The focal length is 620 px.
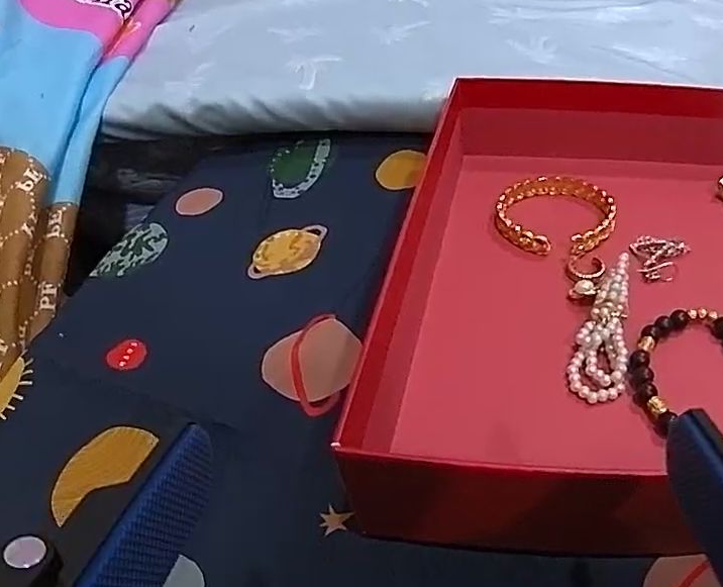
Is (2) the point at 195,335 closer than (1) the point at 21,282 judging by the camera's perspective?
Yes

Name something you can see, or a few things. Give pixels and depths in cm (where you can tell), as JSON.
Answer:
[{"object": "gold cuff", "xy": [552, 210], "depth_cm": 29.9}, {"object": "pearl strand", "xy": [600, 341]}, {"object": "dark bead bracelet", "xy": [704, 377]}, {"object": "red tray", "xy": [517, 488], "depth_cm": 14.6}, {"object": "pale blue quilt", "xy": [588, 13], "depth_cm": 42.1}]

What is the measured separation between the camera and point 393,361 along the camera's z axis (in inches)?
8.31

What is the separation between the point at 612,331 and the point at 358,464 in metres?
0.119

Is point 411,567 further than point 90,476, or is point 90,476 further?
point 90,476

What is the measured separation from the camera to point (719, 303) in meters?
0.234

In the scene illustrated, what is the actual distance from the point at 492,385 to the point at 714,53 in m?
0.308

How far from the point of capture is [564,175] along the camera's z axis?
319 mm

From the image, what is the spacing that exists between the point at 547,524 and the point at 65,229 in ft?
1.080

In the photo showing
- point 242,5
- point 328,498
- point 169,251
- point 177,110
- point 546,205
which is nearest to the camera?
point 328,498

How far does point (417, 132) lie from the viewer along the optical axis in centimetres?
37.0

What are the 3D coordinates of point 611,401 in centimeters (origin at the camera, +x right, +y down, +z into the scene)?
(8.9, 4.0, 20.9)

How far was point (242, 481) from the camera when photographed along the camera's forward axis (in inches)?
8.24

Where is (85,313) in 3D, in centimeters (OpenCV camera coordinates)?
(-14.0, 1.2, 29.3)

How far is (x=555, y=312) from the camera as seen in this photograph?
0.248 meters

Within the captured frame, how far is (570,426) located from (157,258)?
22.7 cm

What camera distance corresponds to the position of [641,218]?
11.19 inches

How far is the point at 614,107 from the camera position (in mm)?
306
